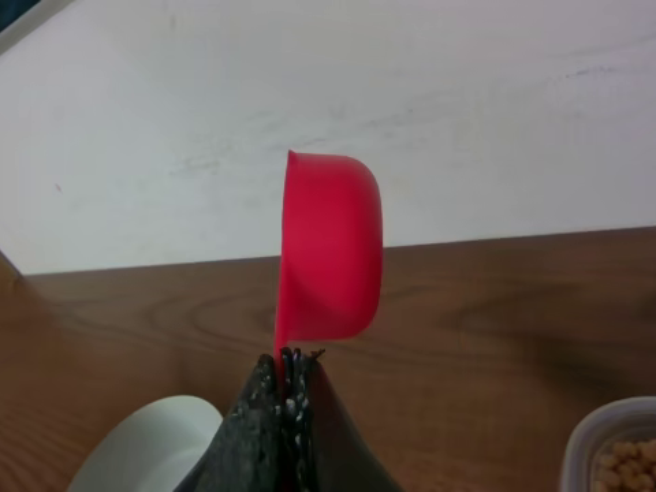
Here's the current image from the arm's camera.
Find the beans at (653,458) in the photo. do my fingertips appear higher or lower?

Higher

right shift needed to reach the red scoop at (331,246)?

Yes

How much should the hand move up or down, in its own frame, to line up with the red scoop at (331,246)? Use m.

up 0.029

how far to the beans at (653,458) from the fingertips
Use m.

0.196

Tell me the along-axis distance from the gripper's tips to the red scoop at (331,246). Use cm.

1.8

